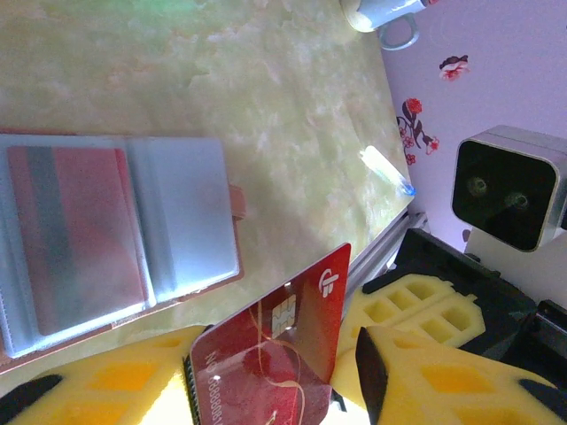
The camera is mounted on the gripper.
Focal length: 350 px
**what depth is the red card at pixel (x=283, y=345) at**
Estimated at 0.099 m.

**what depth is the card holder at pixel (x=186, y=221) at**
Estimated at 0.214 m.

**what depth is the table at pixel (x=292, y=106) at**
Estimated at 0.348 m.

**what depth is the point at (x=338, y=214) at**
Estimated at 0.393 m.

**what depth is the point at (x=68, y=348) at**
Estimated at 0.167 m.

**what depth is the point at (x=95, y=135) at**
Estimated at 0.190 m.

